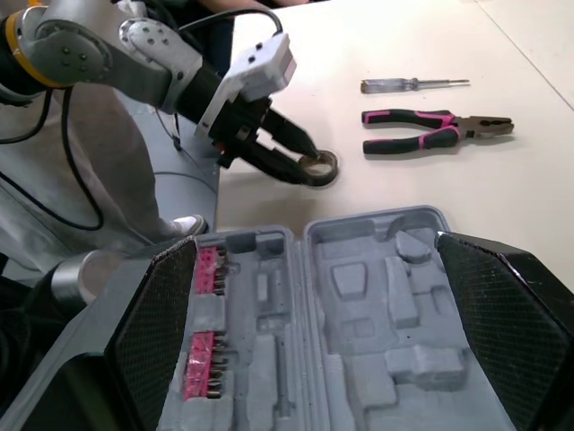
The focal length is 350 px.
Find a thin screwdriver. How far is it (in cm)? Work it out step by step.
Position in the image: (395, 84)
Edges: (360, 86), (469, 82)
Size in the image = √((469 − 360)² + (86 − 82)²) = 109 px
Real size ≈ 13.4 cm
Depth = focal length × real size / size in the image = 350 × 13.4 / 109 = 43.0 cm
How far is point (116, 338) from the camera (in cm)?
5.8
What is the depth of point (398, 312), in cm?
26.3
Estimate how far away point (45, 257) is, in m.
0.674
